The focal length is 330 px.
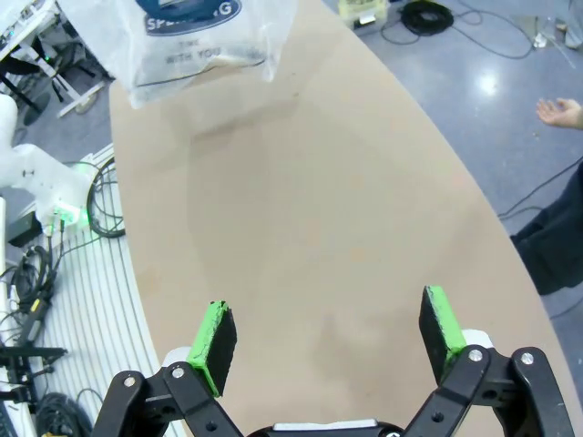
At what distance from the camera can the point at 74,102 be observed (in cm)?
171.5

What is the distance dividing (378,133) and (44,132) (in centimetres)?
226.5

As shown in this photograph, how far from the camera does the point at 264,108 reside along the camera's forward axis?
612 mm

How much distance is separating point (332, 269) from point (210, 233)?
0.694 ft

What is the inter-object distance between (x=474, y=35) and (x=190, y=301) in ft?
7.747

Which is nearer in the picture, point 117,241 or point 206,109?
point 206,109

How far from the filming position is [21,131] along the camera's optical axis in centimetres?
182.1

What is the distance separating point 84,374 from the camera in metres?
0.664

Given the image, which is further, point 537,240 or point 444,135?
point 444,135

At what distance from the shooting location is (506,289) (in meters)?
0.432

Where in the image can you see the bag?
(183, 37)

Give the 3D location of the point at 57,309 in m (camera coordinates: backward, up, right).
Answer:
(-0.736, -0.237, -0.655)

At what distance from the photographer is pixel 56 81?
1534 mm

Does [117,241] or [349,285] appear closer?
[349,285]

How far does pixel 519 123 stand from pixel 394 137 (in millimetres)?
1541

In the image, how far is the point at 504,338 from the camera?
41.0 cm

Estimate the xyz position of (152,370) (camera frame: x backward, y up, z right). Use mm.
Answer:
(-639, -324, -311)

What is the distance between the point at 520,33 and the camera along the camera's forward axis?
171.3 centimetres
